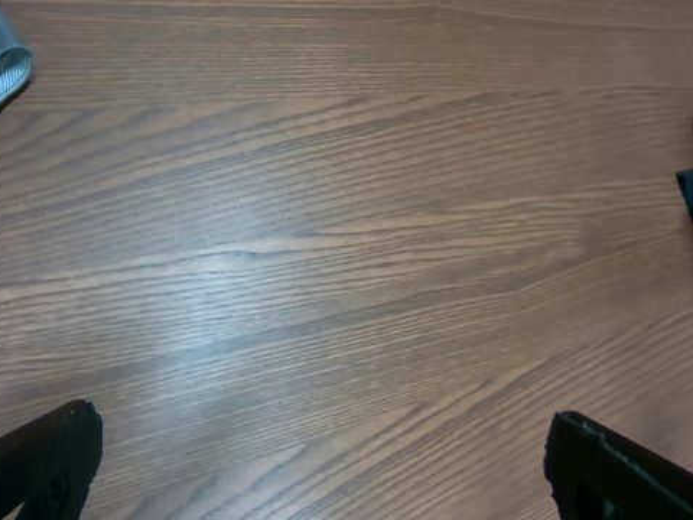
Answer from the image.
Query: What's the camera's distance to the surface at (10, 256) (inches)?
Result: 12.1 in.
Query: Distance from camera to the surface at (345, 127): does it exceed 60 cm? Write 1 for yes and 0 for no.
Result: 0
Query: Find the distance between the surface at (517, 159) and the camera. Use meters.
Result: 0.511 m.
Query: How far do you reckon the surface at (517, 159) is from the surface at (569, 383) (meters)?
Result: 0.238 m.
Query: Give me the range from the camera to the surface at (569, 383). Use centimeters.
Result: 47.9 cm.
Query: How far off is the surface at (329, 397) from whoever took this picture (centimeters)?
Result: 37.7 cm.
